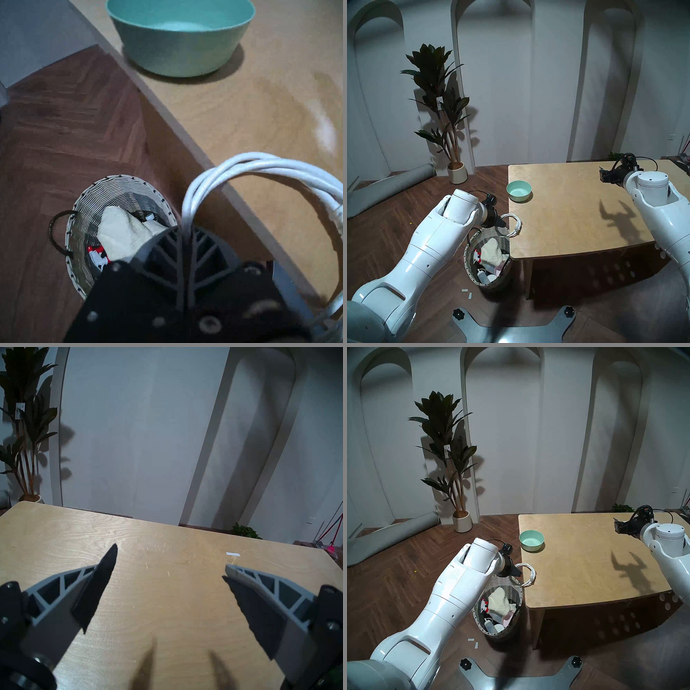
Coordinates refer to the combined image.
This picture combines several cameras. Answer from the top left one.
depth of pixel (138, 101) relative to pixel (16, 176), how much more
Report lengths in cm.
Answer: 21.0
Does pixel (298, 102) or pixel (325, 187) sit farther from the camera?
Answer: pixel (298, 102)
what depth is pixel (34, 147) at
Report lengths in cm.
Answer: 101.8
Need depth of pixel (116, 219) from the camera. Report lengths in cm.
Answer: 61.7
If I'm looking through this camera, how far away is pixel (319, 28)? Report lengths in cm.
Answer: 22.6
